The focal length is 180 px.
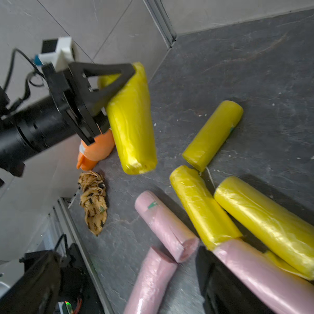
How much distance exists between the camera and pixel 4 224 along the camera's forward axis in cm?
52.3

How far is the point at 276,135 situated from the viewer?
337 millimetres

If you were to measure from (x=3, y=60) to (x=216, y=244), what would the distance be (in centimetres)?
60.9

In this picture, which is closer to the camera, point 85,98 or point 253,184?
point 85,98

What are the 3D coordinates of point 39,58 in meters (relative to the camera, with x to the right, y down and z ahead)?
(-0.161, -0.126, 0.219)

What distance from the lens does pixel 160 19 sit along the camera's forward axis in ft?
2.106

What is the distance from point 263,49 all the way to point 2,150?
526 millimetres

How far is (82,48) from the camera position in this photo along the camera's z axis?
0.519 meters

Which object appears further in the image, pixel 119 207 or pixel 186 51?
pixel 186 51

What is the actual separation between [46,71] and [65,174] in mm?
510

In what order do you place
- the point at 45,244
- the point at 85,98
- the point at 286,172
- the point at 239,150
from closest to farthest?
the point at 85,98 → the point at 286,172 → the point at 239,150 → the point at 45,244

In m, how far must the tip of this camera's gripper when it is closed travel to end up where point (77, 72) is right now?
0.191

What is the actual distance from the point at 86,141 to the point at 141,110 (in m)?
0.081

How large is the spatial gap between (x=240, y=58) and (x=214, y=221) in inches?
14.49

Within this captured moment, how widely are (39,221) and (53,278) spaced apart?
2.216ft

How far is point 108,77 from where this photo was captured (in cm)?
21.3

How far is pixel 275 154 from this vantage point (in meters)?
0.325

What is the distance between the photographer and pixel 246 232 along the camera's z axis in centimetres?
29.3

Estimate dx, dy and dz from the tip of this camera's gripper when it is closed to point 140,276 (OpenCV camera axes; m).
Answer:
(-0.018, 0.142, 0.210)

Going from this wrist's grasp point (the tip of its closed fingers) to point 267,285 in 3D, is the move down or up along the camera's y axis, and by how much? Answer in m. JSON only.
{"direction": "down", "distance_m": 0.086}

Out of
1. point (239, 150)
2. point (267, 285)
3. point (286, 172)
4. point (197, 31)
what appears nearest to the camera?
point (267, 285)

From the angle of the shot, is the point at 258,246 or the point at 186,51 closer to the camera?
the point at 258,246

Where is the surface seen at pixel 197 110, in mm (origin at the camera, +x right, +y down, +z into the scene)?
(94, -106, 452)

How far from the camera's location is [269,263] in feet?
0.768

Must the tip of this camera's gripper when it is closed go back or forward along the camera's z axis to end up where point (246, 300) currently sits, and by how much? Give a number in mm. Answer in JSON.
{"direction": "back", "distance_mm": 29}

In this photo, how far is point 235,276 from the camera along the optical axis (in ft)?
0.255

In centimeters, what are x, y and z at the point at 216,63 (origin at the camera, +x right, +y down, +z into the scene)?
(15.0, -22.9, 49.0)
